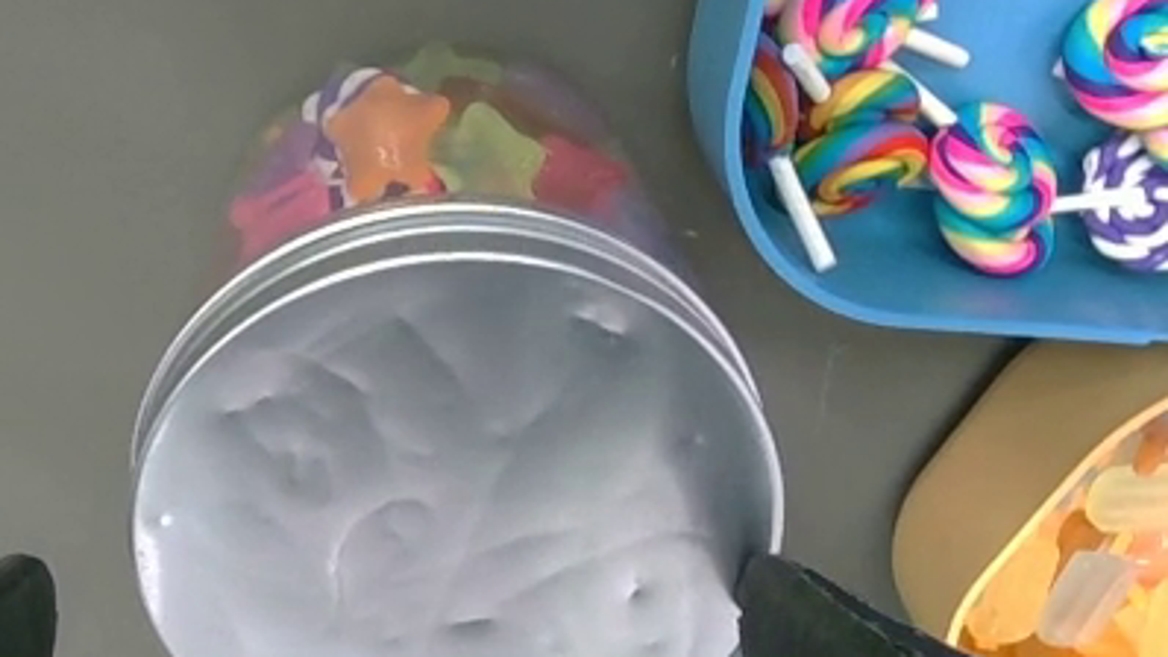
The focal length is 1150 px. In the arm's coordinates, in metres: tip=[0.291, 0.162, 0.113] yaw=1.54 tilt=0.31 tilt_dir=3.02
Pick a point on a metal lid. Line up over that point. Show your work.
Metal lid: pixel (459, 476)
Spot straight below the gripper: (393, 584)
Error right in the picture ~ 0.007 m
Error up in the picture ~ 0.017 m
Picture right, in the arm's axes = (cos(yaw), sin(yaw)) = (cos(1.54), sin(1.54)) = (0.031, 1.000)
Picture up, in the arm's axes = (-sin(yaw), cos(yaw)) = (-1.000, 0.031)
Move = error right * picture right + error up * picture up = 0.007 * (0.031, 1.000) + 0.017 * (-1.000, 0.031) = (-0.017, 0.008) m
Goal = tip + move = (0.291, 0.162) + (-0.017, 0.008) = (0.274, 0.170) m
Distance to move = sqrt((-0.017)**2 + 0.008**2) = 0.019 m
Already lined up (within 0.02 m)? 0.019 < 0.02, so yes
